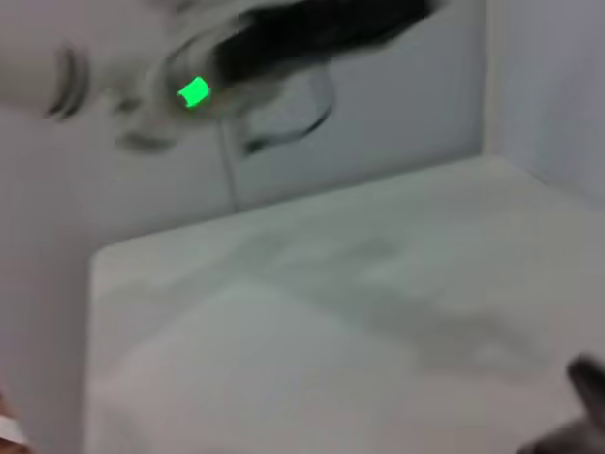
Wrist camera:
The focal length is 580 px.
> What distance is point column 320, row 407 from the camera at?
48.5 cm
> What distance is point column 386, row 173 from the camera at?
92.4 cm
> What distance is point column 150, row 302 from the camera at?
65.1 cm
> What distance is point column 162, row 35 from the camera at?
76.7 cm
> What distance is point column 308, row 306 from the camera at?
61.8 cm
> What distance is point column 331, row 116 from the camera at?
88.2 cm
